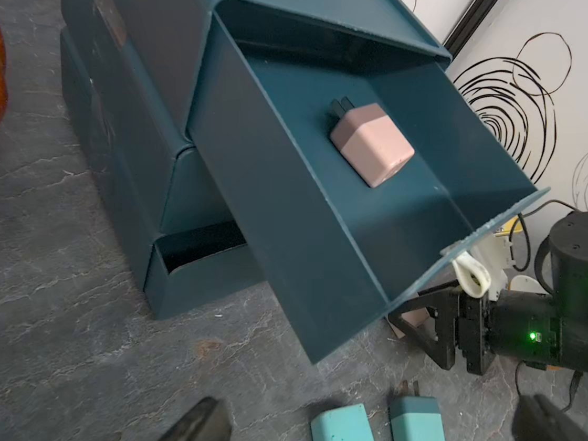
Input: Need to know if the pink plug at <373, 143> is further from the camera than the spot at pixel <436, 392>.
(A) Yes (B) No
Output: (B)
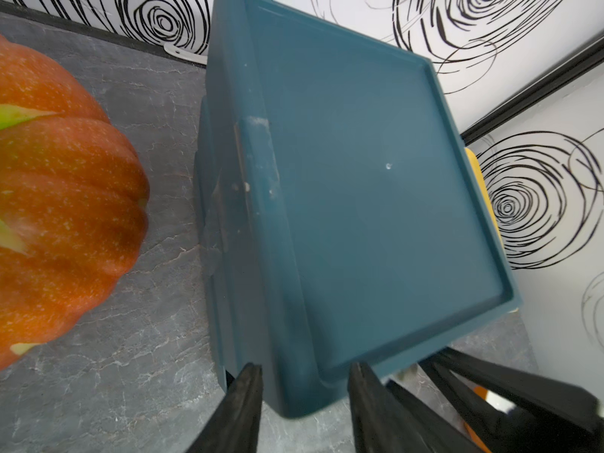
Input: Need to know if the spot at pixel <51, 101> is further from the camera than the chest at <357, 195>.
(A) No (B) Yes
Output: (B)
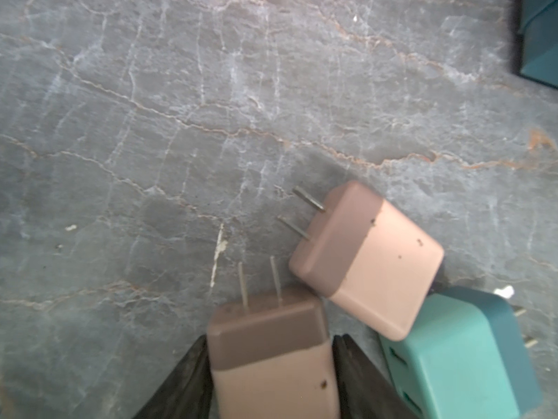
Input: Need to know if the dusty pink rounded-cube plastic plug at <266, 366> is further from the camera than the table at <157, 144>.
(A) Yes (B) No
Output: (B)
